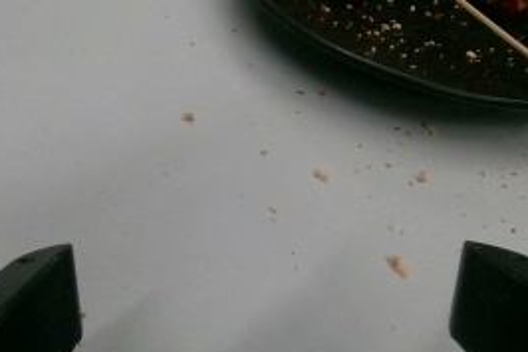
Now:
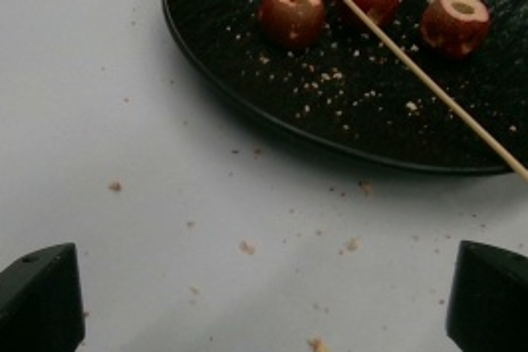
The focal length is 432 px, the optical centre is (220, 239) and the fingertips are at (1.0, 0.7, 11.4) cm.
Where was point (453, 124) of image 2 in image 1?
[514, 70]
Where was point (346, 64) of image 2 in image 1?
[404, 17]
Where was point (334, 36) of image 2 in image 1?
out of view
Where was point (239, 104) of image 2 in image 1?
[307, 37]
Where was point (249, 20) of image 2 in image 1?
out of view
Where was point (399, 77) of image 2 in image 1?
[457, 31]
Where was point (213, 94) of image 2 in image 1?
[278, 34]
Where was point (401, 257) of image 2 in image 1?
[470, 190]
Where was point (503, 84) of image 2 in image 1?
out of view
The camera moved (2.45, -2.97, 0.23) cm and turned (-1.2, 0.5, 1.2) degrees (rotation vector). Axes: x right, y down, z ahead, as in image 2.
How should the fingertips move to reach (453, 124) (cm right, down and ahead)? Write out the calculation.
Match in image 1: (514, 70)
Lens distortion: small
Without the rotation = (514, 70) rotated by (1.2, -0.5, -1.2) degrees = (507, 54)
Disparity in y = 54 - 124 = -70 px
Pixels from centre = 54 - 239 = -185 px
Depth = (focal length × move down - pixels from centre × move ahead) / disparity = (432 × (-2.97) - (-185) × 0.23) / (-70) = (-1283.04 - (-42.55)) / (-70) = -1240.49 / (-70) = 17.7 cm
Right of the camera = (x - centre x) × depth / focal length = (453 - 220) × 17.7 / 432 = 9.5 cm
Down from the camera = (y - centre y) × depth / focal length = (124 - 239) × 17.7 / 432 = -4.7 cm
Offset = (right, down, depth) - fingertips = (9.5, -4.7, 17.7) - (1.0, 0.7, 11.4) = (8.5, -5.4, 6.3) cm
Between the fingers? no
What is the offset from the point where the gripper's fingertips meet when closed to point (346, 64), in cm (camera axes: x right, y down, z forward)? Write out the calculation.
Match in image 1: (404, 17)
Lens distortion: small
Without the rotation = (404, 17) rotated by (1.2, -0.5, -1.2) degrees = (397, 2)
Disparity in y = 2 - 64 = -62 px
Pixels from centre = 2 - 239 = -237 px
Depth = (focal length × move down - pixels from centre × move ahead) / disparity = (432 × (-2.97) - (-237) × 0.23) / (-62) = (-1283.04 - (-54.51)) / (-62) = -1228.53 / (-62) = 19.8 cm
Right of the camera = (x - centre x) × depth / focal length = (346 - 220) × 19.8 / 432 = 5.8 cm
Down from the camera = (y - centre y) × depth / focal length = (64 - 239) × 19.8 / 432 = -8.0 cm
Offset = (right, down, depth) - fingertips = (5.8, -8.0, 19.8) - (1.0, 0.7, 11.4) = (4.8, -8.7, 8.4) cm
Between the fingers? no
